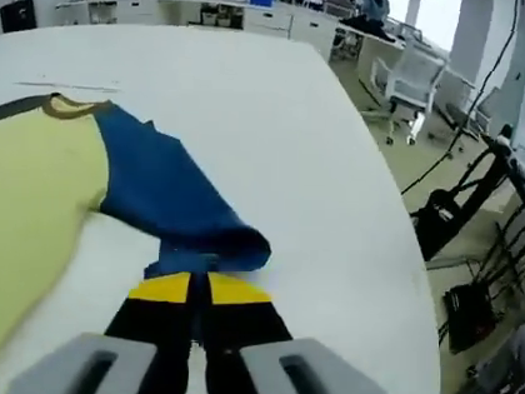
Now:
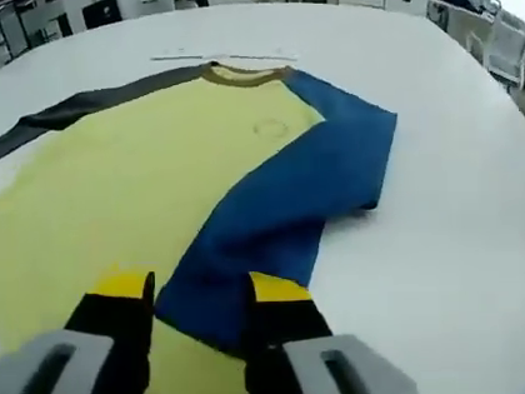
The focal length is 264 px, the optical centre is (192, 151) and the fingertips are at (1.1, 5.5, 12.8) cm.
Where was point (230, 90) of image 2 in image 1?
[55, 122]
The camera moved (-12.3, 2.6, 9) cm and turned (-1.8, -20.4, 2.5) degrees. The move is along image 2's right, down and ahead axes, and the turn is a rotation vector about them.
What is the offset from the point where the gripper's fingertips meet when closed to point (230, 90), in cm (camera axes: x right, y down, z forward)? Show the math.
Same point in image 1: (55, 122)
Lens distortion: too large to triangulate
Estimated depth ≈ 32.8 cm
Right of the camera = (x - centre x) · depth / focal length = (230 - 192) · 32.8 / 264 = 4.7 cm
Down from the camera = (y - centre y) · depth / focal length = (90 - 151) · 32.8 / 264 = -7.6 cm
Offset = (right, down, depth) - fingertips = (4.7, -7.6, 32.8) - (1.1, 5.5, 12.8) = (3.6, -13.1, 20.0) cm
Between the fingers? no
